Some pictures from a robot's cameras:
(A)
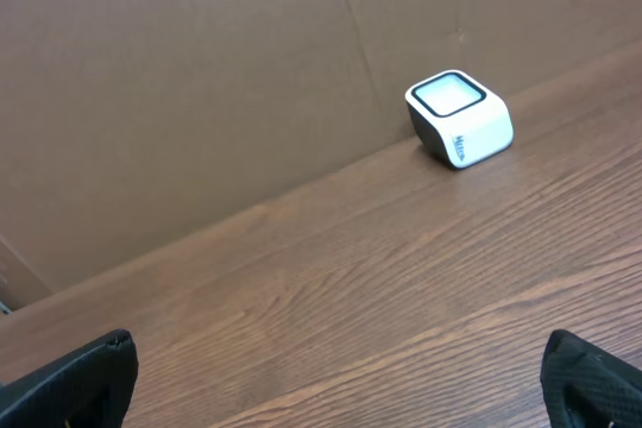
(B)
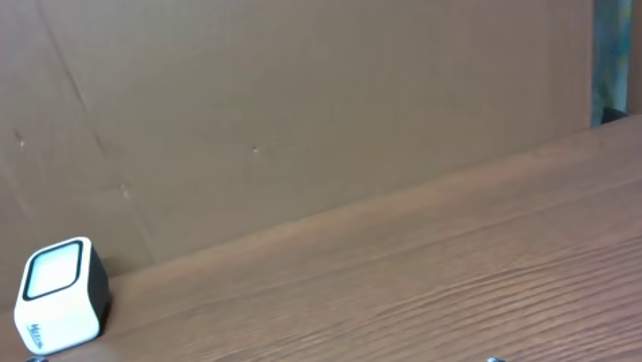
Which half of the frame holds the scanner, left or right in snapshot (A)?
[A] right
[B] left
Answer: [A] right
